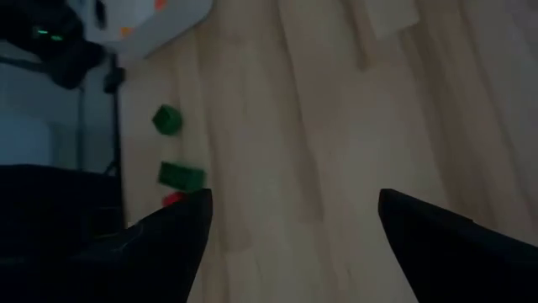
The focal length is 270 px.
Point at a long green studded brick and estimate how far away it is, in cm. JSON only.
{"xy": [183, 178], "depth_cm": 35.1}
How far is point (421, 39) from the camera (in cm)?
25.2
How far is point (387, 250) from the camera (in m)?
0.245
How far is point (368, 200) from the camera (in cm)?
25.8
